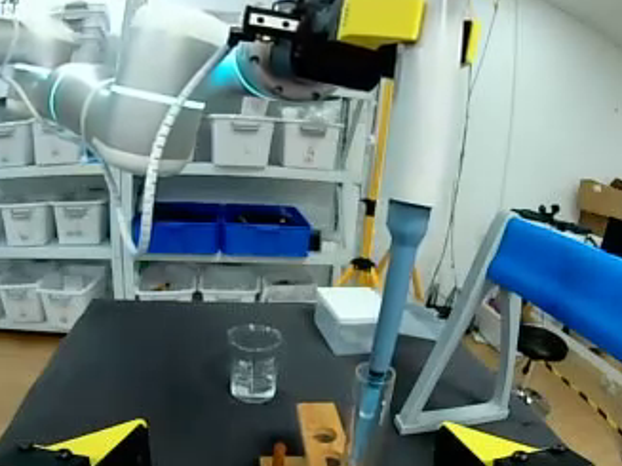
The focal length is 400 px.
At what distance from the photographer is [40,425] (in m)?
0.35

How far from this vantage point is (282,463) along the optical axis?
300 mm

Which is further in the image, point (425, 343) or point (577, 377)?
point (577, 377)

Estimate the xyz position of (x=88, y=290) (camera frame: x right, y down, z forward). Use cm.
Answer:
(-112.8, 26.1, 180.2)

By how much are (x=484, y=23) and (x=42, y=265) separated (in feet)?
10.83

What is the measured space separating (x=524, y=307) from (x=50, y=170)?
2.78 metres

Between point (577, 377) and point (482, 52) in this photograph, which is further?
point (482, 52)

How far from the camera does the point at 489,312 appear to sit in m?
2.39

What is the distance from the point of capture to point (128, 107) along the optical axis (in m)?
0.34

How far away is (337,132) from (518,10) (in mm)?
2032

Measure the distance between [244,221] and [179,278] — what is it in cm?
48.6

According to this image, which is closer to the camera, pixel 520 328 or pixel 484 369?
pixel 484 369

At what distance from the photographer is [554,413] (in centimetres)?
163.3

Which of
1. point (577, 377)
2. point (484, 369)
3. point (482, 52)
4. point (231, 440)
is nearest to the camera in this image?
point (231, 440)

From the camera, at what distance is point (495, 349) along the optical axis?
2.30 meters

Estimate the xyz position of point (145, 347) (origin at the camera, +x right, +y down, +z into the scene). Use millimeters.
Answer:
(-258, 172, 568)

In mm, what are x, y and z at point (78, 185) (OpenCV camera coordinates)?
(-1365, -323, 2096)

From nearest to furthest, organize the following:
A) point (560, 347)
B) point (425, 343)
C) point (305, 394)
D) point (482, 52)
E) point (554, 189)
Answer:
point (305, 394) → point (425, 343) → point (560, 347) → point (482, 52) → point (554, 189)

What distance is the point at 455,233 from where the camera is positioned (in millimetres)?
2727

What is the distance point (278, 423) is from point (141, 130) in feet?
1.16

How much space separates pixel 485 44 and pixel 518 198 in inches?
46.29

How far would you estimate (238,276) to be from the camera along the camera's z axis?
2221mm

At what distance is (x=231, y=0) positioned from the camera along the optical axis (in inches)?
82.74
